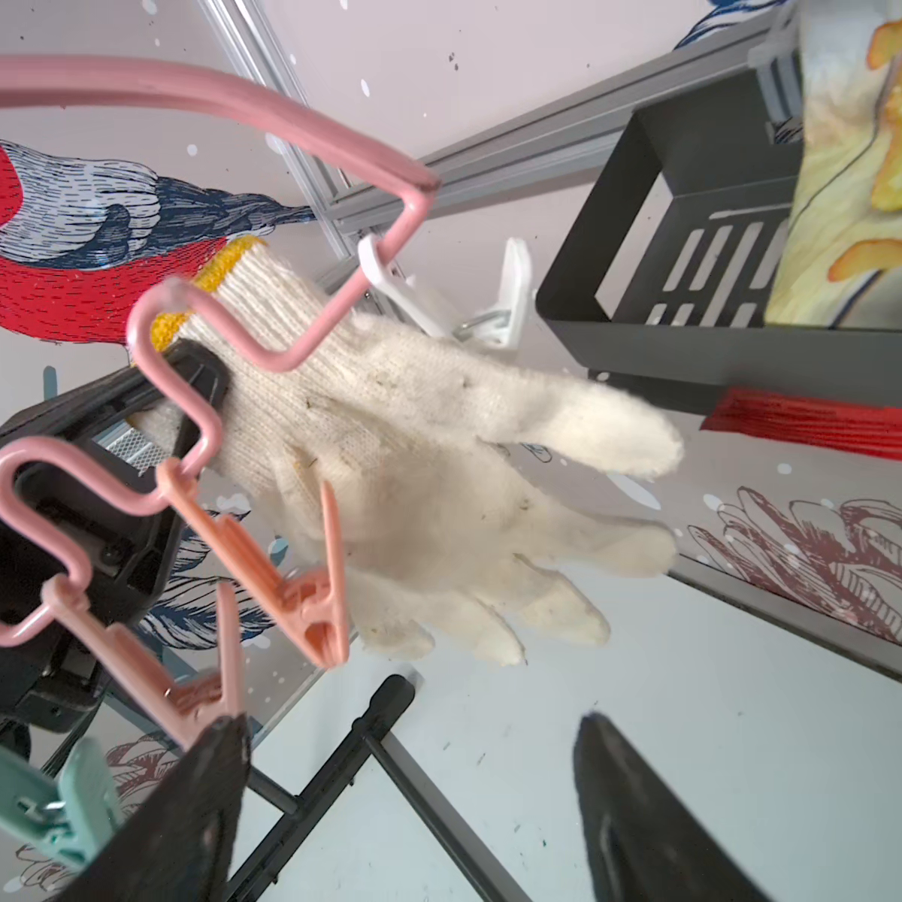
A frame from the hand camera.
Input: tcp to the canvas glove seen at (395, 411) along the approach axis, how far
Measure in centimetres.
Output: 9.2 centimetres
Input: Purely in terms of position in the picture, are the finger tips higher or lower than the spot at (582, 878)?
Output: higher
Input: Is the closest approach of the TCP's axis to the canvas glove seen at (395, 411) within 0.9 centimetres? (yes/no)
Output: no
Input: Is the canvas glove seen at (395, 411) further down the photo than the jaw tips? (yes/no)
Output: no
